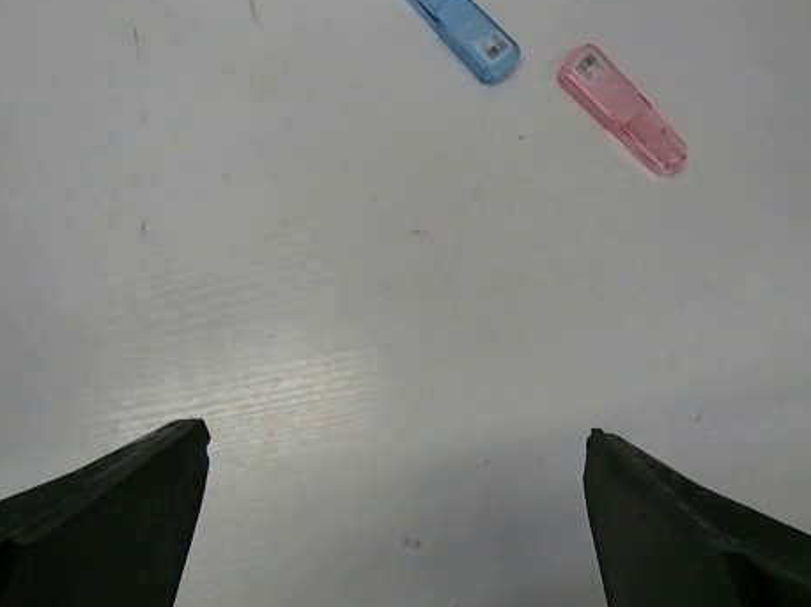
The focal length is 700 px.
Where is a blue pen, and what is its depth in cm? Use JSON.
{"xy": [468, 30], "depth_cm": 36.8}
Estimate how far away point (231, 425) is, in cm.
34.8
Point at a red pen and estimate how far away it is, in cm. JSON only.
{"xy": [590, 78], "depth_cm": 37.1}
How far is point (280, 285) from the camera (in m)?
0.358
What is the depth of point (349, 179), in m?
0.367
